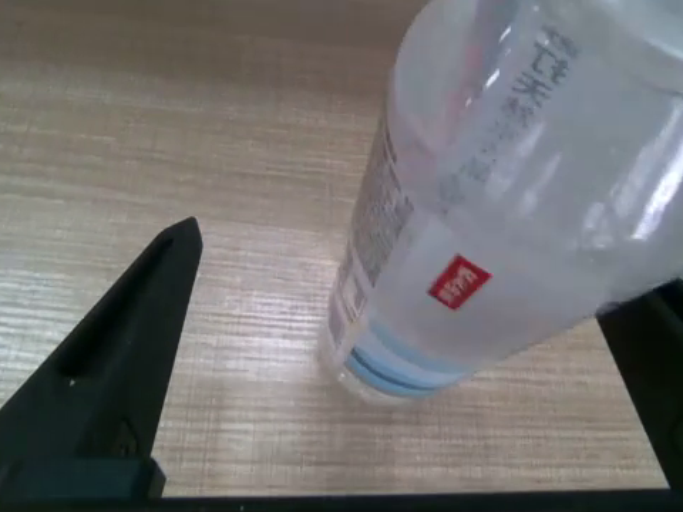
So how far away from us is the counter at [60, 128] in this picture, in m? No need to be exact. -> Somewhere near 0.24 m.
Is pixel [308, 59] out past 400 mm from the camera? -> No.
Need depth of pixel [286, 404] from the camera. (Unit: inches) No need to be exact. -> Approximately 8 in.
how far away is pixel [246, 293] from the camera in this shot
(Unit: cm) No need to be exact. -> Pixel [246, 293] sits about 22 cm away.
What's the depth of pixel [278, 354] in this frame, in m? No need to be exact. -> It's 0.21 m away.
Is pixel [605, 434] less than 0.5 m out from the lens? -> Yes.
